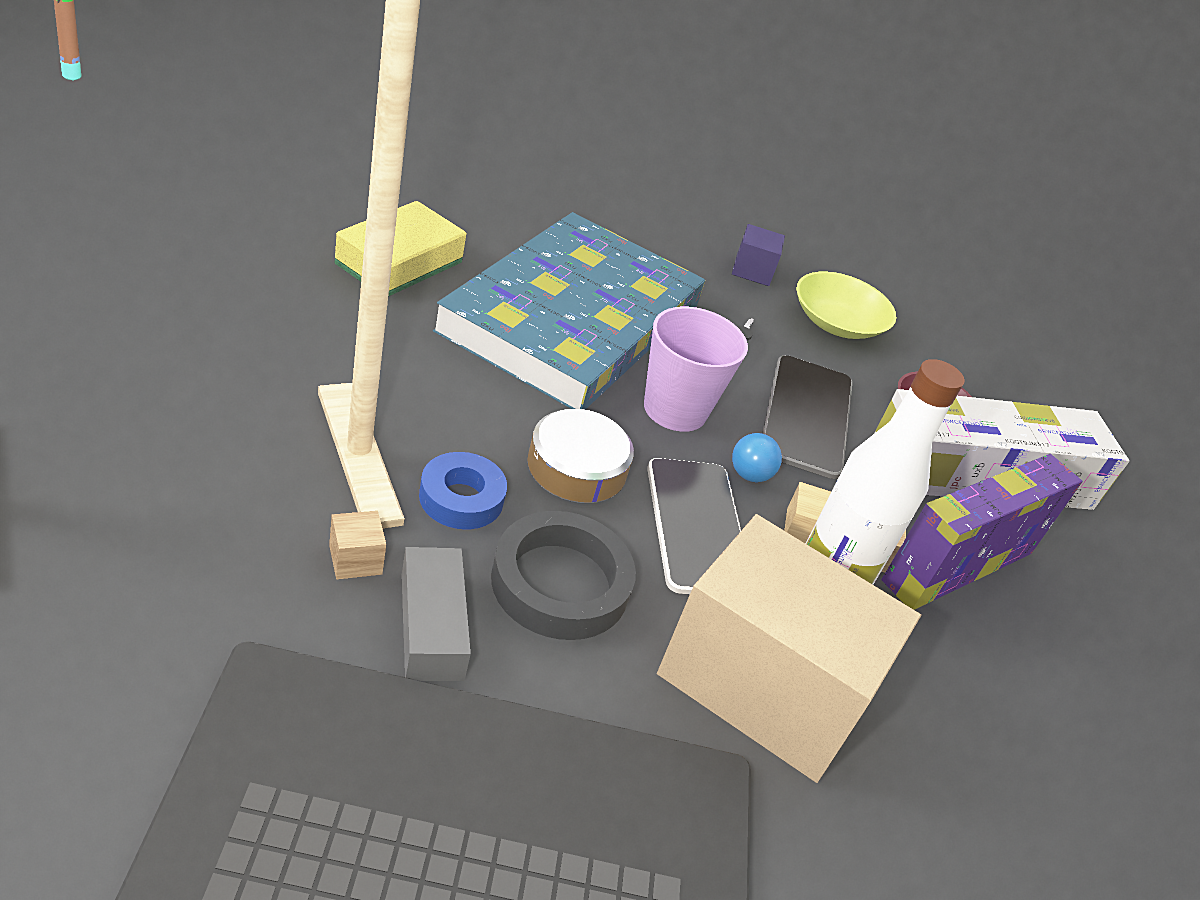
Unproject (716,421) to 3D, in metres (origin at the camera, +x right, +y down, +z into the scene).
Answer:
(0.108, -0.026, 1.016)

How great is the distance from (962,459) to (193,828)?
688 mm

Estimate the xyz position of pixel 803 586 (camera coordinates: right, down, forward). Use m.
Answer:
(0.138, 0.092, 0.742)

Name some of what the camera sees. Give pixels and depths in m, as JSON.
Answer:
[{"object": "block", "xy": [758, 255], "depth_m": 1.190}]

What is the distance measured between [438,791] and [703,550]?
30.4cm

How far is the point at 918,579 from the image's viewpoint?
0.873 metres

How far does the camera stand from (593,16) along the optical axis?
1.685 m

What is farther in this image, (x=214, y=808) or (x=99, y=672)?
(x=99, y=672)

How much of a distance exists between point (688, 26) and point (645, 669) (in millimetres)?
1269

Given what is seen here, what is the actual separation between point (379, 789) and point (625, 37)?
130.0 cm

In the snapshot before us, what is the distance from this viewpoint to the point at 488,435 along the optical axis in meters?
0.934

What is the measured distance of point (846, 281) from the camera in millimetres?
1213

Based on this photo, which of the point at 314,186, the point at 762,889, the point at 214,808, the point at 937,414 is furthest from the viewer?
the point at 314,186

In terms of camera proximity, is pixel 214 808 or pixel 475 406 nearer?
pixel 214 808

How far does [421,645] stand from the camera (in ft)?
2.374

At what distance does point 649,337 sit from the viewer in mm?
1054

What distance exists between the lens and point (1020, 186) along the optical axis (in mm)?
1564

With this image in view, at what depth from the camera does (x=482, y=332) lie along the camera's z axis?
99.4cm
